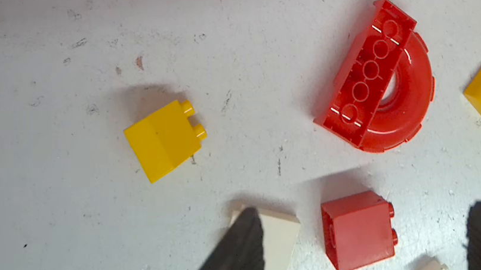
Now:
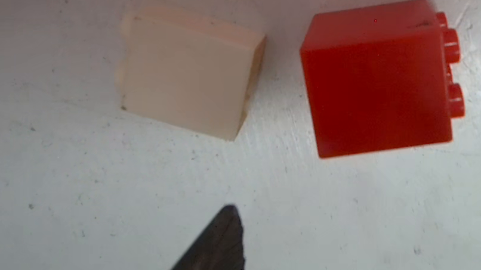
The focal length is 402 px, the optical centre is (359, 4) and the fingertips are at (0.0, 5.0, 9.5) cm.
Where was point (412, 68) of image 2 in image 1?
[375, 220]
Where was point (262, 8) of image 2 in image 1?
[295, 201]
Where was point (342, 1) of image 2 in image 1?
[335, 193]
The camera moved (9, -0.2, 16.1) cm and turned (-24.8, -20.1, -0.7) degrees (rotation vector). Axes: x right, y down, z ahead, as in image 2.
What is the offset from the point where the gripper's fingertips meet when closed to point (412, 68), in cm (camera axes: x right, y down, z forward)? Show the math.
Match in image 1: (375, 220)
Lens distortion: small
Without the rotation = (375, 220) rotated by (24.8, 20.1, 0.7) degrees = (514, 36)
Shift in x = 514 - 412 = 102 px
Pixels from centre = 514 - 359 = 155 px
Depth = (focal length · move right - pixels from centre · move ahead) / shift = (402 · 9 - 155 · 16.1) / 102 = (3618 - 2495.5) / 102 = 1122.5 / 102 = 11.0 cm
Right of the camera ≈ 1.4 cm
Down from the camera ≈ 1.6 cm
Offset = (right, down, depth) - fingertips = (1.4, 1.6, 11.0) - (0.0, 5.0, 9.5) = (1.4, -3.4, 1.5) cm
Between the fingers? no
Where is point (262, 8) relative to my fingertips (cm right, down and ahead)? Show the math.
Match in image 1: (295, 201)
Lens distortion: small
Without the rotation = (295, 201) rotated by (24.8, 20.1, 0.7) degrees = (438, 12)
Shift in x = 438 - 262 = 176 px
Pixels from centre = 438 - 359 = 79 px
Depth = (focal length · move right - pixels from centre · move ahead) / shift = (402 · 9 - 79 · 16.1) / 176 = (3618 - 1271.9) / 176 = 2346.1 / 176 = 13.3 cm
Right of the camera = (x - centre x) · depth / focal length = (262 - 359) · 13.3 / 402 = -3.2 cm
Down from the camera = (y - centre y) · depth / focal length = (8 - 4) · 13.3 / 402 = 0.1 cm
Offset = (right, down, depth) - fingertips = (-3.2, 0.1, 13.3) - (0.0, 5.0, 9.5) = (-3.2, -4.9, 3.8) cm
Between the fingers? no
